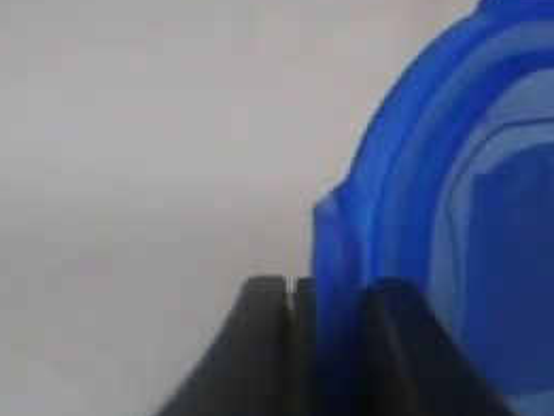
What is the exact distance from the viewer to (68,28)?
41.7cm

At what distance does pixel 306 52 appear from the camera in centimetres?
45.0

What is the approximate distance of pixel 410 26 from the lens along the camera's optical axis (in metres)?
0.471

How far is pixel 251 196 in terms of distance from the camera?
16.91 inches

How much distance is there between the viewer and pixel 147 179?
0.416 metres

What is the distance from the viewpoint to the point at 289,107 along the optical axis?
44.2 centimetres

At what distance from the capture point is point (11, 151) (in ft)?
1.318

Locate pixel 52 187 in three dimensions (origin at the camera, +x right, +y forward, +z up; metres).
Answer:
(-0.085, 0.404, 0.008)

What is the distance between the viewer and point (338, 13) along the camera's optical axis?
460 millimetres

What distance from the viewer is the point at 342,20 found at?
0.460 metres
